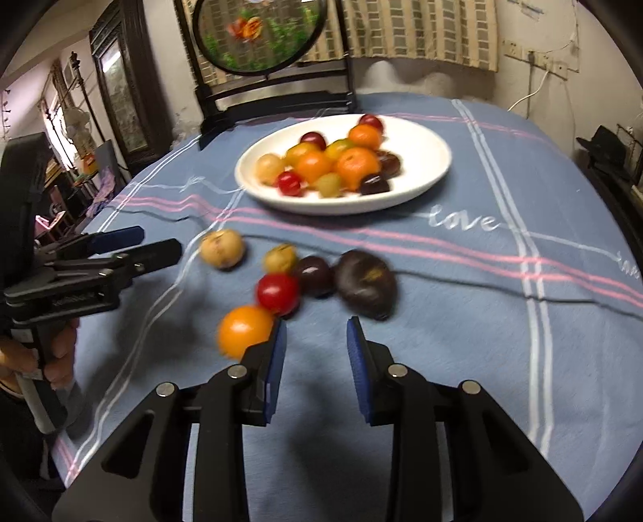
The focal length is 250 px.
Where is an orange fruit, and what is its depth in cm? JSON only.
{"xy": [367, 136], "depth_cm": 26.4}
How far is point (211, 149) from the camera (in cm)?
44.1
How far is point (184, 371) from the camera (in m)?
0.15
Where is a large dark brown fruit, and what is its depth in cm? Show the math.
Position in the image: (367, 285)
Endpoints: (334, 273), (397, 295)
Size in pixels = √((397 − 334)² + (295 − 273)²) = 67 px
Physical size ≈ 4.2 cm
Depth = focal length × physical size ÷ size in pixels = 250 × 4.2 ÷ 67 = 15.7 cm
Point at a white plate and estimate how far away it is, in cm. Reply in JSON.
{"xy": [425, 154], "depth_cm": 26.0}
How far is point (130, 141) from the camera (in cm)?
121.8
